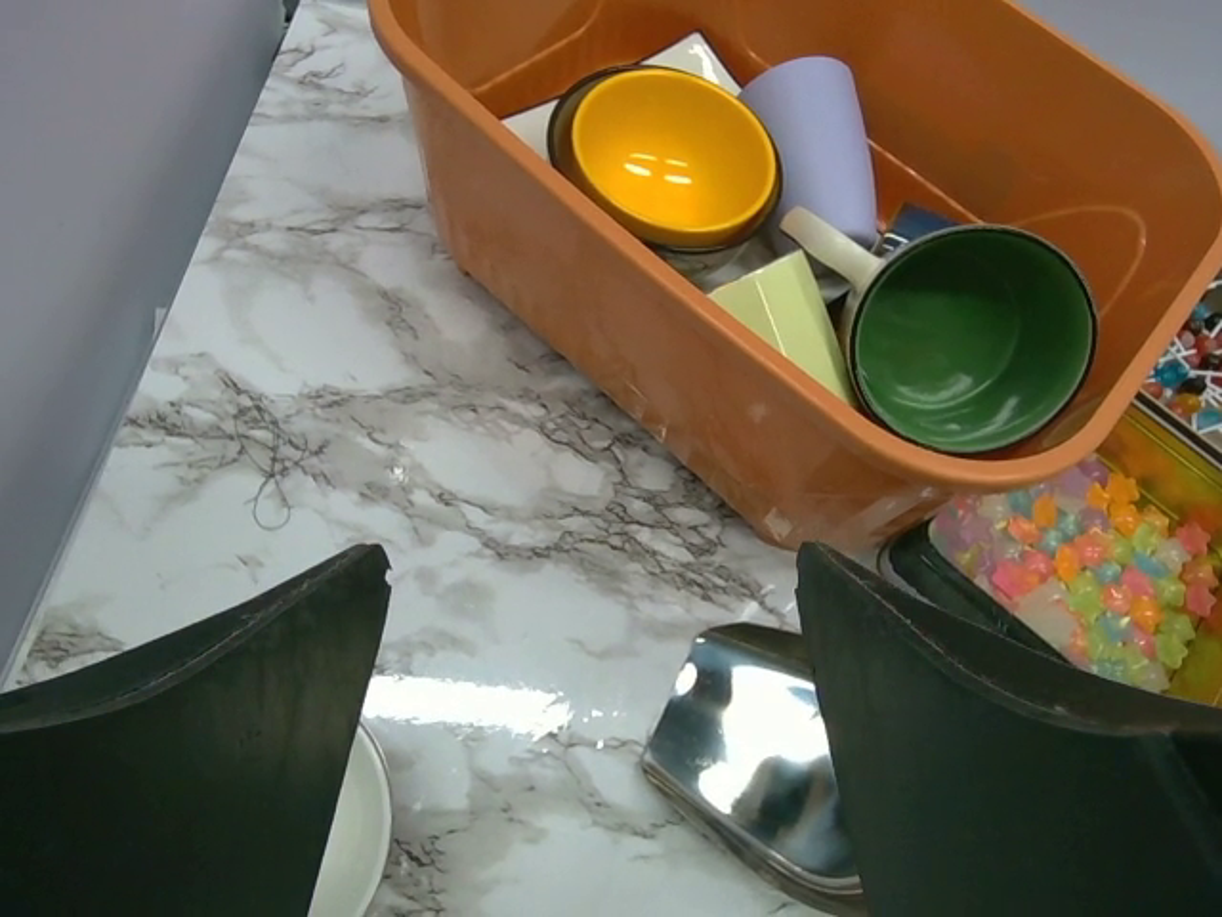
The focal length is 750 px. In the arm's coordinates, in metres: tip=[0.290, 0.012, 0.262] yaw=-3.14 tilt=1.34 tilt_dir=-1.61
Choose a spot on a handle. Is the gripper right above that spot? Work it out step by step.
Handle: pixel (829, 247)
Where the gripper would land: (528, 728)
Offset right in the picture ≈ 0.124 m
Offset up in the picture ≈ 0.198 m
Picture right, in the arm's axes = (cos(yaw), sin(yaw)) = (cos(-3.14), sin(-3.14)) = (-1.000, -0.002)
Picture up, in the arm's axes = (-sin(yaw), cos(yaw)) = (0.002, -1.000)
Move = offset right · picture right + offset up · picture up = 0.124 · (-1.000, -0.002) + 0.198 · (0.002, -1.000) = (-0.124, -0.198) m
Goal = tip + move = (0.290, 0.012) + (-0.124, -0.198) = (0.166, -0.186) m
Distance to move = √((-0.124)² + (-0.198)²) = 0.234 m
Lined up (within 0.02 m)? 0.234 ≥ 0.02, so no
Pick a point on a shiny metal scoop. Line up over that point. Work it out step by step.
Shiny metal scoop: pixel (736, 753)
Where the gripper would land: (528, 728)
Offset right in the picture ≈ 0.105 m
Offset up in the picture ≈ -0.010 m
Picture right, in the arm's axes = (cos(yaw), sin(yaw)) = (cos(-3.14), sin(-3.14)) = (-1.000, -0.002)
Picture up, in the arm's axes = (-sin(yaw), cos(yaw)) = (0.002, -1.000)
Move = offset right · picture right + offset up · picture up = 0.105 · (-1.000, -0.002) + (-0.010) · (0.002, -1.000) = (-0.105, 0.010) m
Goal = tip + move = (0.290, 0.012) + (-0.105, 0.010) = (0.185, 0.022) m
Distance to move = √((-0.105)² + 0.010²) = 0.105 m
Lined up already (within 0.02 m)? 0.105 ≥ 0.02, so no
